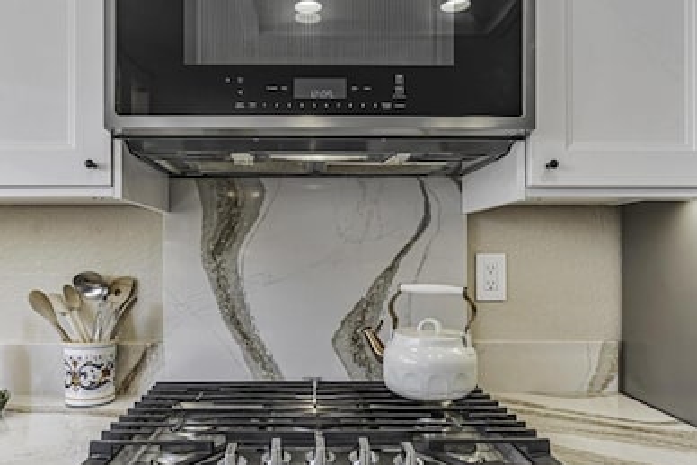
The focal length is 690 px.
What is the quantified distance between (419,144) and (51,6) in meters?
0.76

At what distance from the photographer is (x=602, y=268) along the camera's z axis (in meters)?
1.77

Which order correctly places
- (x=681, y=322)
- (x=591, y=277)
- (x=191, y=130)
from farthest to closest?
(x=591, y=277), (x=681, y=322), (x=191, y=130)

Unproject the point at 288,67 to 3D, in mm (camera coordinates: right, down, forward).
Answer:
(-111, -301, 1250)

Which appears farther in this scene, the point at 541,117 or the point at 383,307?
the point at 383,307

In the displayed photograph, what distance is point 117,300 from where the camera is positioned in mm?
1640

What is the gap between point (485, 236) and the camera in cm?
175

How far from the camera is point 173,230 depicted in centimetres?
166

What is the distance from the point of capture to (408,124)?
1271mm

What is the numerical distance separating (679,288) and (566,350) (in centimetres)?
34

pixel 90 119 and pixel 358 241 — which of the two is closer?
pixel 90 119

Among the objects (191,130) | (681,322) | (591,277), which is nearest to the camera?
(191,130)

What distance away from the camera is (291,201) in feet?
5.52

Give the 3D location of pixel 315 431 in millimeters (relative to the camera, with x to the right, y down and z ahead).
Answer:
(-60, 351, 1203)

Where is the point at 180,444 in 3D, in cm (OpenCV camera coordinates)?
(-28, 35, 112)

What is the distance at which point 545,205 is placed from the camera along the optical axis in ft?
5.76

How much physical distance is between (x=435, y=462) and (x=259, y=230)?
752 mm

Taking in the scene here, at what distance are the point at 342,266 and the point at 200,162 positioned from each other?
1.46 ft

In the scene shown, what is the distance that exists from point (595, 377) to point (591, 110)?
735 millimetres

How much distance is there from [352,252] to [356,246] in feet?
0.05

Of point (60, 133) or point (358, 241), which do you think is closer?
point (60, 133)

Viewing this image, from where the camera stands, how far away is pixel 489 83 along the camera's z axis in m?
1.28

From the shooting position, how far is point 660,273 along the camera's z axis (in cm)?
159
